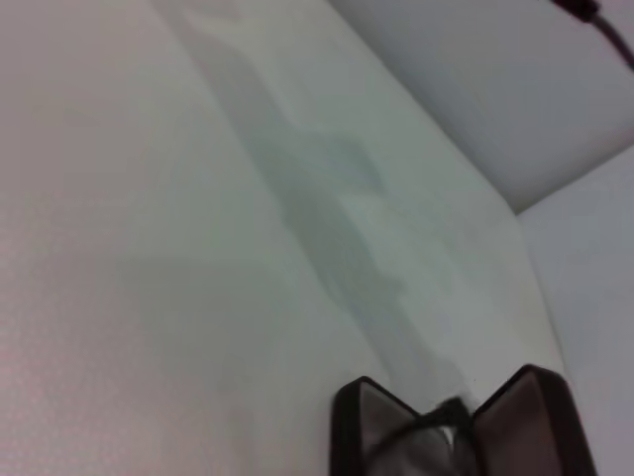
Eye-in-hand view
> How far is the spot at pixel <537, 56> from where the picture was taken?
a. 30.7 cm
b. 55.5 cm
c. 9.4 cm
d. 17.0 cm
b
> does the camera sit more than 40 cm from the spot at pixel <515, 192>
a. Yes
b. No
a
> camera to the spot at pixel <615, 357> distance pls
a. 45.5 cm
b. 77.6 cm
a
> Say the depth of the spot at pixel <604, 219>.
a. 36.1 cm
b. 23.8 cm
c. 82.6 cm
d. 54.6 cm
d
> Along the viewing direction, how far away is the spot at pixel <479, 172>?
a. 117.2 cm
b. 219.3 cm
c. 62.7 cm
c
